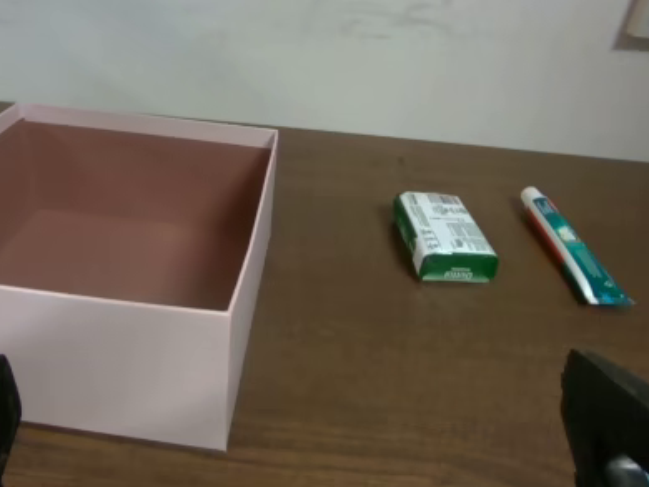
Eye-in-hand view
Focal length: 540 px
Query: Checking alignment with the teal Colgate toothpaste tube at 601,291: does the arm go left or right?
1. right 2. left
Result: 1.
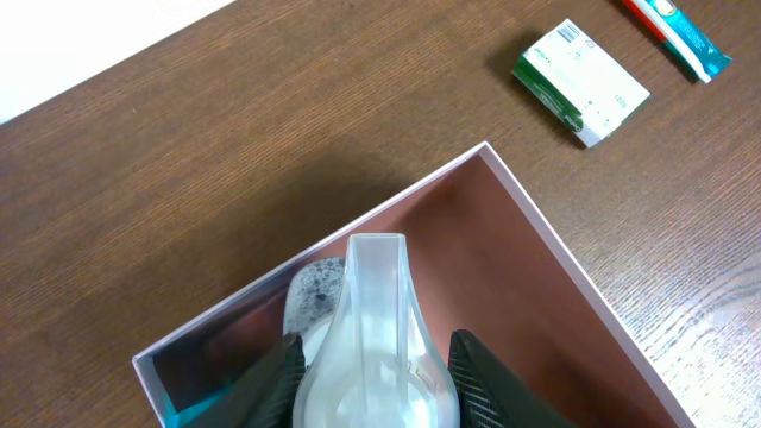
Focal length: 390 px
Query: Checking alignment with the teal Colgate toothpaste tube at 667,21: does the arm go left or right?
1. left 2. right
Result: 2.
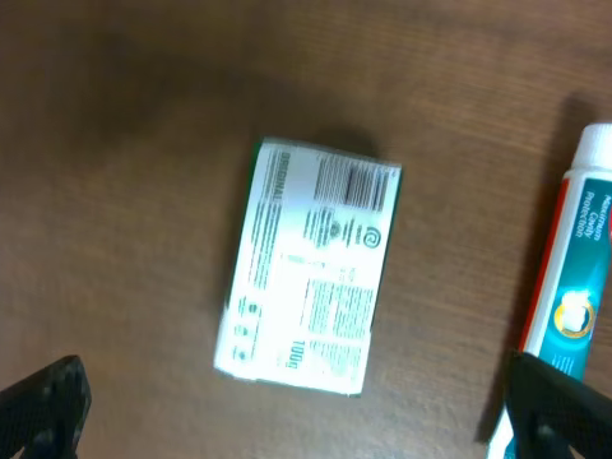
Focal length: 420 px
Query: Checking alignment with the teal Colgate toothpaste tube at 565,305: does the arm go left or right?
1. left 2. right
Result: 2.
